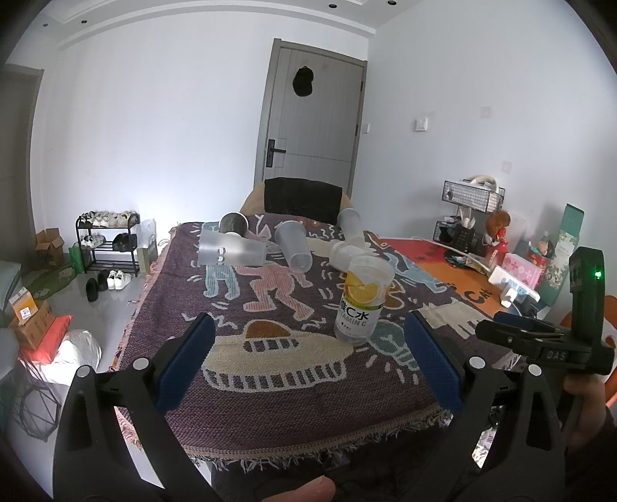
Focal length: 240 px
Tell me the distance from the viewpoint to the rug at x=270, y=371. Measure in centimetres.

27.3 centimetres

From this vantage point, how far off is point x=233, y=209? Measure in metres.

1.940 metres

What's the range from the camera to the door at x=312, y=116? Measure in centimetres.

180.9 centimetres

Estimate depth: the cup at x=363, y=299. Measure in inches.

11.5 inches

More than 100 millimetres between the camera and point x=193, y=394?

Yes

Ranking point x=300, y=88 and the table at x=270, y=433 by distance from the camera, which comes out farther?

Point x=300, y=88

